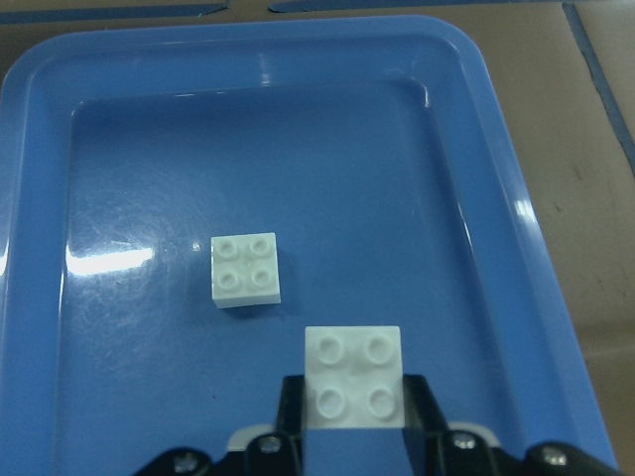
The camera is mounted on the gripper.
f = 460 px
<question>To get to the blue tray at <351, 138>, does the block at <353, 372> need to travel up or down in the frame?</question>
<answer>up</answer>
<question>Does the block at <353, 372> lie farther from the camera than the blue tray at <351, 138>, or closer to it?</question>
<answer>closer</answer>
<question>if the fingers only open to 0.08 m, is the block at <353, 372> narrow enough for them? Return a boolean.</question>
<answer>true</answer>
